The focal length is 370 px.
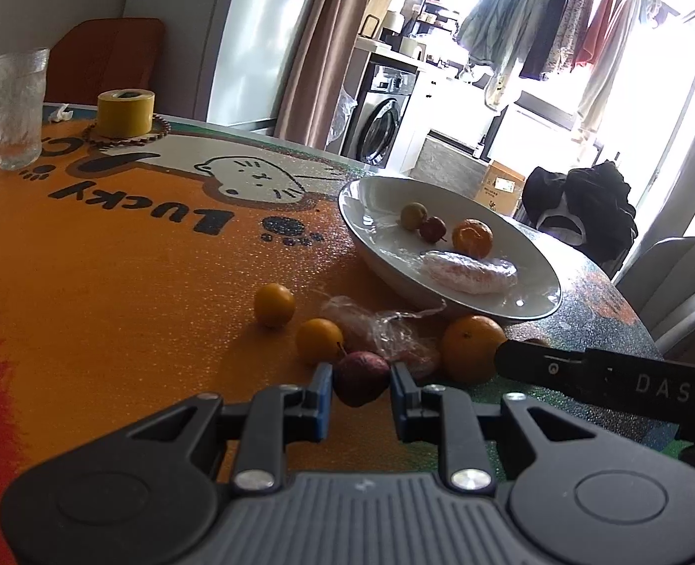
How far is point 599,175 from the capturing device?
3.310ft

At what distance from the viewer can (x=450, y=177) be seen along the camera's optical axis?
266.1cm

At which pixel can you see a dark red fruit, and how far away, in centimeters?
[360,378], 13.3 centimeters

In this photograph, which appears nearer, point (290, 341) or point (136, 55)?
point (290, 341)

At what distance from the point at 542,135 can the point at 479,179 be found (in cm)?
59.3

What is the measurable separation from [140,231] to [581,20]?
2167 millimetres

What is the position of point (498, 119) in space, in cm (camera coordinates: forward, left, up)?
(239.5, -111.4, 121.8)

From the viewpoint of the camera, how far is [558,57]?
1442 millimetres

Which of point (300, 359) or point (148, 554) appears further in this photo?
point (300, 359)

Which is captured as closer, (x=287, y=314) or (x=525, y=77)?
(x=287, y=314)

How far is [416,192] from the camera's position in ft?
1.197

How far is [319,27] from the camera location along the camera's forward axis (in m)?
0.968

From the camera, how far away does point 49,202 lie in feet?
0.773

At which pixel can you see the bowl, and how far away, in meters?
[368,211], 0.316 meters

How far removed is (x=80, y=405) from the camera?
132 millimetres

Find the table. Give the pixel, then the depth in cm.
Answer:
(119, 276), 20.3 cm

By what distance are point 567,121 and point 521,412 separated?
106.56 inches

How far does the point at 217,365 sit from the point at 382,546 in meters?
0.153

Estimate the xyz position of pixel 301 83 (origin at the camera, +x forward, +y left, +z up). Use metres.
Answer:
(1.076, 0.154, 0.645)

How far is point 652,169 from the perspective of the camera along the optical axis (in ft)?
3.601
